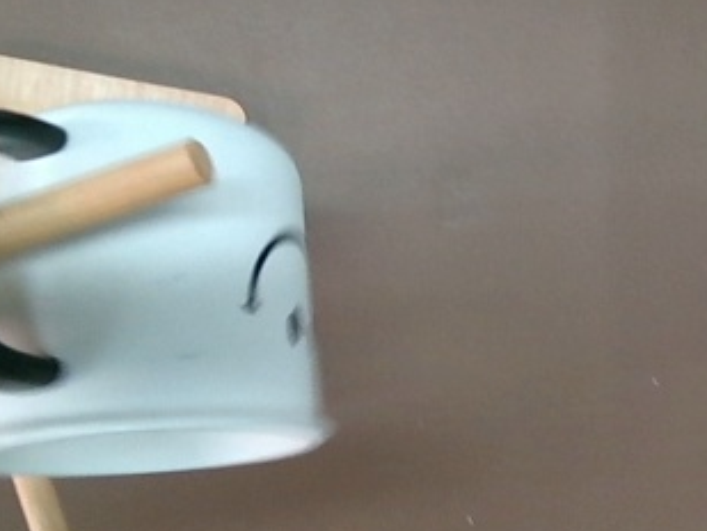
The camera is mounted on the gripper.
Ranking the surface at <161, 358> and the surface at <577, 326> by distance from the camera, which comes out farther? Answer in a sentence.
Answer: Between the surface at <161, 358> and the surface at <577, 326>, the one lying at greater depth is the surface at <577, 326>.
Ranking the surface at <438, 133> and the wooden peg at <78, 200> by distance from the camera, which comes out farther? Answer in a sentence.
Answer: Between the surface at <438, 133> and the wooden peg at <78, 200>, the one lying at greater depth is the surface at <438, 133>.
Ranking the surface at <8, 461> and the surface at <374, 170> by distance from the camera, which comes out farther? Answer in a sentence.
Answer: Between the surface at <8, 461> and the surface at <374, 170>, the one lying at greater depth is the surface at <374, 170>.
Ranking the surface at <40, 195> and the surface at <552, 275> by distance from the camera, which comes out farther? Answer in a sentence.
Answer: Between the surface at <40, 195> and the surface at <552, 275>, the one lying at greater depth is the surface at <552, 275>.
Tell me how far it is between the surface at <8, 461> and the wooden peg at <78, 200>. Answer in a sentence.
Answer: In the real scene, the surface at <8, 461> and the wooden peg at <78, 200> are separated by 7.6 centimetres, point to point.
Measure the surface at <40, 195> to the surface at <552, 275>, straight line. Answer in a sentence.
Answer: The real-world distance between the surface at <40, 195> and the surface at <552, 275> is approximately 39.3 centimetres.
